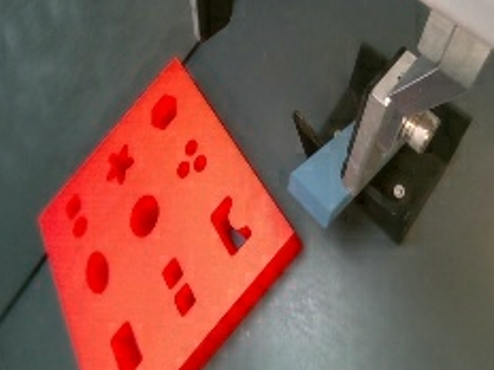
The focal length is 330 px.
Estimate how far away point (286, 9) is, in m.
0.451
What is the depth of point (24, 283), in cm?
45.0
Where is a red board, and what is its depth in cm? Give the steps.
Position in the image: (167, 237)
Endpoints: (68, 182), (236, 326)
Apparent size = sqrt((236 - 68)^2 + (326 - 182)^2) = 221 px
Actual size ≈ 24.9 cm
Distance from the camera = focal length * actual size / apparent size = 330 * 24.9 / 221 = 37.2 cm
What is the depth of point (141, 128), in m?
0.401
